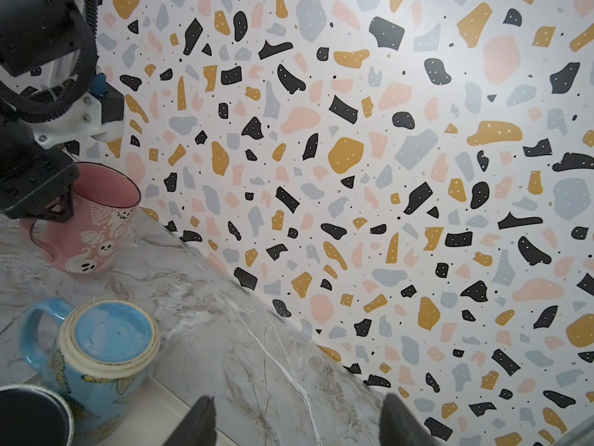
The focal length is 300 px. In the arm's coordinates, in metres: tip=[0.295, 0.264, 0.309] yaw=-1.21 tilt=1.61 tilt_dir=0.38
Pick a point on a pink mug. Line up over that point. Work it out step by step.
Pink mug: pixel (95, 237)
Where the gripper would land: below the picture
Gap right in the picture ≈ -0.185 m
Gap up in the picture ≈ 0.281 m
Picture right, in the arm's axes = (cos(yaw), sin(yaw)) = (cos(-1.21), sin(-1.21)) = (0.353, -0.936)
Picture up, in the arm's axes = (-sin(yaw), cos(yaw)) = (0.936, 0.353)
Move = gap right × picture right + gap up × picture up = -0.185 × (0.353, -0.936) + 0.281 × (0.936, 0.353) = (0.198, 0.272) m
Goal = tip + move = (0.295, 0.264) + (0.198, 0.272) = (0.493, 0.536) m
Length of the move = √(0.198² + 0.272²) = 0.336 m
Lined up before moving (within 0.02 m)? 0.336 ≥ 0.02, so no
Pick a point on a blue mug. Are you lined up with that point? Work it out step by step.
Blue mug: pixel (104, 372)
Where the gripper would land: below the picture
Gap right in the picture ≈ -0.084 m
Gap up in the picture ≈ 0.124 m
Picture right, in the arm's axes = (cos(yaw), sin(yaw)) = (cos(-1.21), sin(-1.21)) = (0.353, -0.936)
Picture up, in the arm's axes = (-sin(yaw), cos(yaw)) = (0.936, 0.353)
Move = gap right × picture right + gap up × picture up = -0.084 × (0.353, -0.936) + 0.124 × (0.936, 0.353) = (0.086, 0.122) m
Goal = tip + move = (0.295, 0.264) + (0.086, 0.122) = (0.381, 0.386) m
Length of the move = √(0.086² + 0.122²) = 0.149 m
Lined up (within 0.02 m)? 0.149 ≥ 0.02, so no
